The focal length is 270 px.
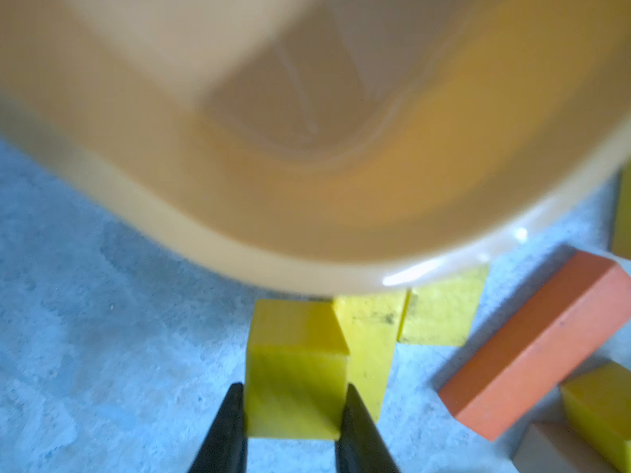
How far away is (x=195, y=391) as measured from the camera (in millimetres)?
119

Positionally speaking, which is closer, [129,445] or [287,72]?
[287,72]

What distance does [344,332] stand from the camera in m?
0.11

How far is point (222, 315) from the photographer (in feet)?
0.36

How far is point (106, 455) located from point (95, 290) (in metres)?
0.09

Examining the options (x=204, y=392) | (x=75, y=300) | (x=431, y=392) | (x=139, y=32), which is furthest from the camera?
(x=431, y=392)

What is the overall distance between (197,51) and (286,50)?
1.10 inches

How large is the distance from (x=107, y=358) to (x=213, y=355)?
45 mm

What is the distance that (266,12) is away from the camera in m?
0.08

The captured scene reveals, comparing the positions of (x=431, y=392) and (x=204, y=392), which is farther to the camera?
(x=431, y=392)

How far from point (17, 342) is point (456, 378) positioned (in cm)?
19.9

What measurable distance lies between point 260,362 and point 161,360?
2.73 inches

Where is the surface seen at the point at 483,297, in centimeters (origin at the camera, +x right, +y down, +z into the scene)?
(7.4, 2.6, 12.9)

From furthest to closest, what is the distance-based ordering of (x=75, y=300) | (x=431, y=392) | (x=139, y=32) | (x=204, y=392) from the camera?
(x=431, y=392) → (x=204, y=392) → (x=75, y=300) → (x=139, y=32)

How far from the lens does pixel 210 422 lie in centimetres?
12.6

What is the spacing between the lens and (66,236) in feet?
0.30

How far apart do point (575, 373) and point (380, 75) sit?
172 millimetres

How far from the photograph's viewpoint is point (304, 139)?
95mm

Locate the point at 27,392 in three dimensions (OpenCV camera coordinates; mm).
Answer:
(-128, 65, 106)

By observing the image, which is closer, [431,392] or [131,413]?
[131,413]

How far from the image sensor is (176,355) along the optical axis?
11.3 cm

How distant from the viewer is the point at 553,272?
0.430 ft

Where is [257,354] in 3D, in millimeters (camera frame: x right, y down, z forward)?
(-16, 30, 72)
